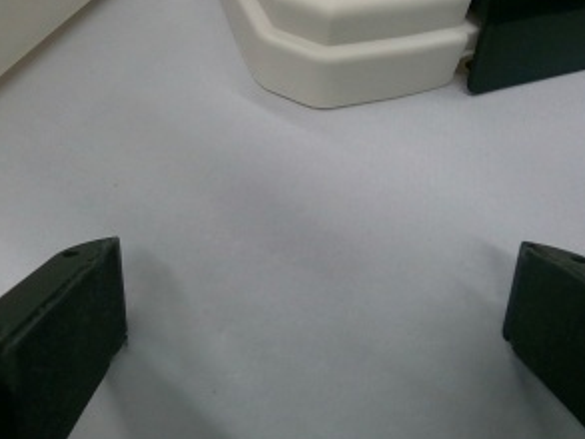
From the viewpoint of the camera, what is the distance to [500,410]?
0.302 feet

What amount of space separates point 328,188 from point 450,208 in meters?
0.032

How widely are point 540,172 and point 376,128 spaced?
0.148 feet

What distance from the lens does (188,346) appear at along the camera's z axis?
9.6cm

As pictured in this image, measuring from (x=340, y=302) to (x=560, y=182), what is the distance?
0.069 m

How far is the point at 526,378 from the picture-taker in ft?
0.306

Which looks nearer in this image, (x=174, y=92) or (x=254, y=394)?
(x=254, y=394)

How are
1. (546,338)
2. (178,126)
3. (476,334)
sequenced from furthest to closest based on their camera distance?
(178,126) → (476,334) → (546,338)

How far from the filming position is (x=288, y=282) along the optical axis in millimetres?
104

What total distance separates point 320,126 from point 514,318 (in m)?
0.070

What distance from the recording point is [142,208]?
0.111m

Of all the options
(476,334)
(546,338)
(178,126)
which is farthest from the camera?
(178,126)

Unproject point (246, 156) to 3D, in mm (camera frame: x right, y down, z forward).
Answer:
(-13, -17, 120)

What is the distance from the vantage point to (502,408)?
0.092 m

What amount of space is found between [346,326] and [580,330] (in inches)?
1.75

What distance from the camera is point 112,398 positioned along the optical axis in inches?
3.48

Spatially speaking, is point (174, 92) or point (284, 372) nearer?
point (284, 372)

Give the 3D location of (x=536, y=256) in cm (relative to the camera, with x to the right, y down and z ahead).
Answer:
(4.4, 0.7, 8.0)

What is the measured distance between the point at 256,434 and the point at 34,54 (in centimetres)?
13.3

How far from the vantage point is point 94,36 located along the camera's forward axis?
0.460 ft

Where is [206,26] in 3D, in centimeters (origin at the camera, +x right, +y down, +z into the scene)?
(-2.9, -6.4, 14.3)

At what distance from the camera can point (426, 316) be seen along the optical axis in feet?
0.331
